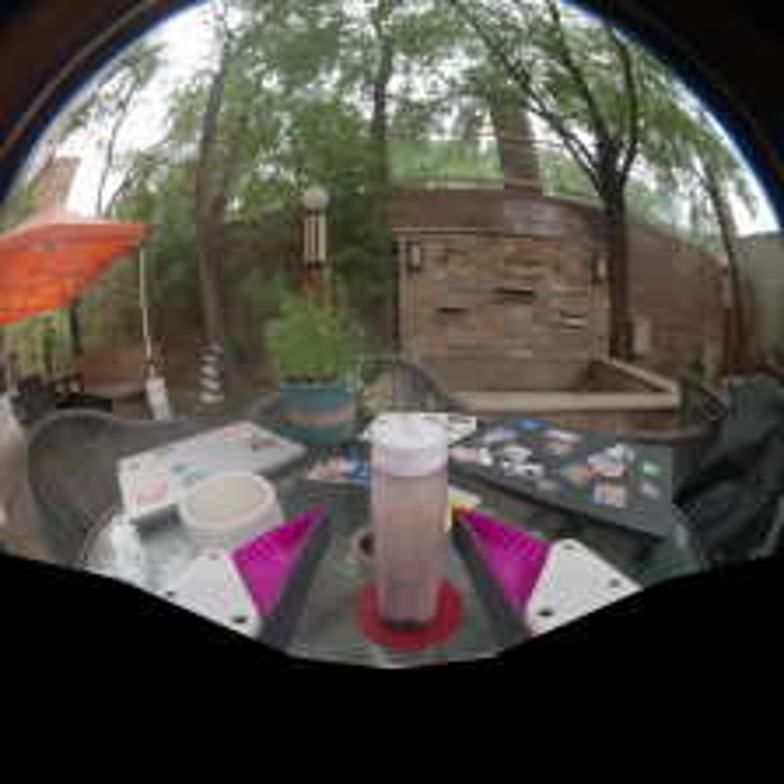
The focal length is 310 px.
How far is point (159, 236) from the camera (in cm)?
250.7
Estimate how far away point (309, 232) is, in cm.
226.1
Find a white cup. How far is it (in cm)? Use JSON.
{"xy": [225, 509], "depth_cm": 24.4}
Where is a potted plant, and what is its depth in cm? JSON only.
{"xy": [316, 355], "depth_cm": 50.7}
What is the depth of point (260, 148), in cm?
229.8
